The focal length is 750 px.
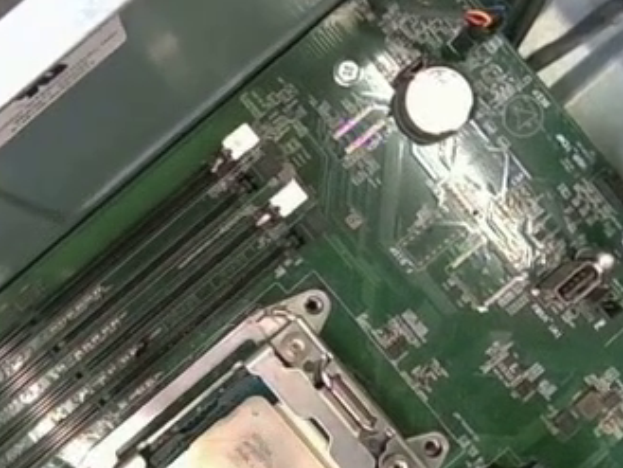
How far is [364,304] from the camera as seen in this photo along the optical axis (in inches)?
8.94

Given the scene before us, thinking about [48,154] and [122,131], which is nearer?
[48,154]

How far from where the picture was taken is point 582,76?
25.6cm

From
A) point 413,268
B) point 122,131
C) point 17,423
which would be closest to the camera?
point 122,131

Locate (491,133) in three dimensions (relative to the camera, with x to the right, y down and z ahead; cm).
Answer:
(5.3, -3.0, 23.5)

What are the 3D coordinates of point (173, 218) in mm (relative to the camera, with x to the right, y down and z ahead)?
(-40, -4, 217)

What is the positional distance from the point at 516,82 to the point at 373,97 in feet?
0.14

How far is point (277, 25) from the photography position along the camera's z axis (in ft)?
0.65

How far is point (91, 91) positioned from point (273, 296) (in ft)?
0.35

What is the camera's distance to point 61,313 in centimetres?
21.2

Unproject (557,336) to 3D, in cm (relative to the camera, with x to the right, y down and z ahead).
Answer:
(7.3, 3.1, 23.6)

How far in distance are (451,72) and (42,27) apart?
0.17 m

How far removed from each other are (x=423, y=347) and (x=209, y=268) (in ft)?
0.22

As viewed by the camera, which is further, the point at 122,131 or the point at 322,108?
the point at 322,108

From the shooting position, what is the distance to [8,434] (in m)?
0.21

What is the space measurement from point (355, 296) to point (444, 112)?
0.06m

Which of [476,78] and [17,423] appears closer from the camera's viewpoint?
[17,423]

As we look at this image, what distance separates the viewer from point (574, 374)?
0.24 meters

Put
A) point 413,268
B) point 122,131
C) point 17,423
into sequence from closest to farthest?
point 122,131, point 17,423, point 413,268

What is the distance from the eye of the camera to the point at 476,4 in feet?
0.77

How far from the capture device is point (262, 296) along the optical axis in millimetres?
222

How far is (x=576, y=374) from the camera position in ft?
0.78
